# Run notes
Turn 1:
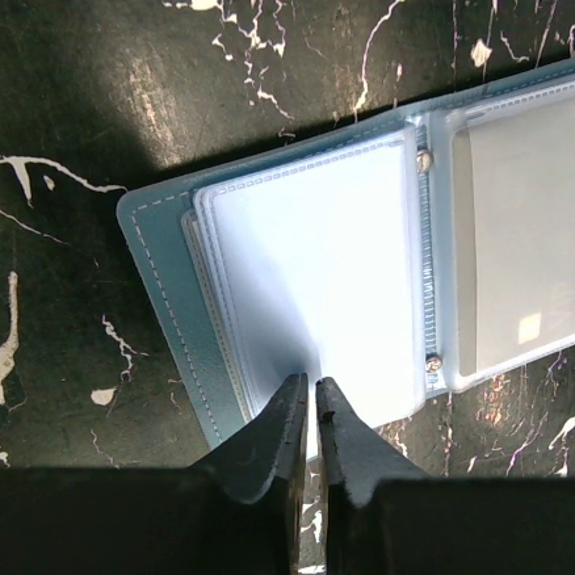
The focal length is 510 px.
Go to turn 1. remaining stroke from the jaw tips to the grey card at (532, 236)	39 millimetres
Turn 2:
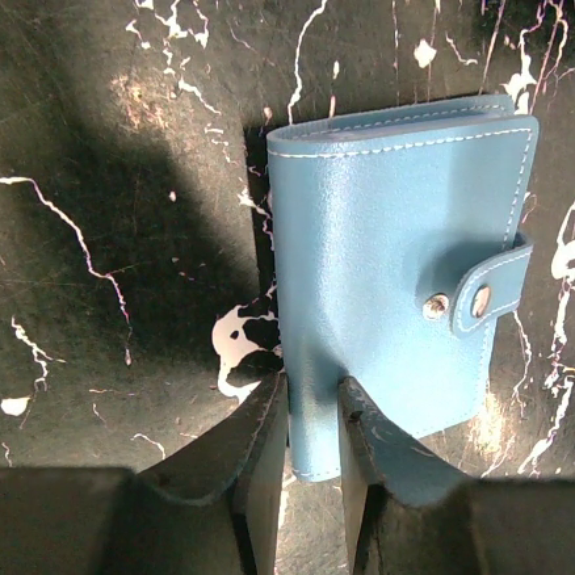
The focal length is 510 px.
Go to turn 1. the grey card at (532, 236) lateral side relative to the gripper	right
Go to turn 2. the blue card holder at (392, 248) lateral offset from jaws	right 21 millimetres
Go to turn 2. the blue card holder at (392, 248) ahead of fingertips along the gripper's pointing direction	17 millimetres
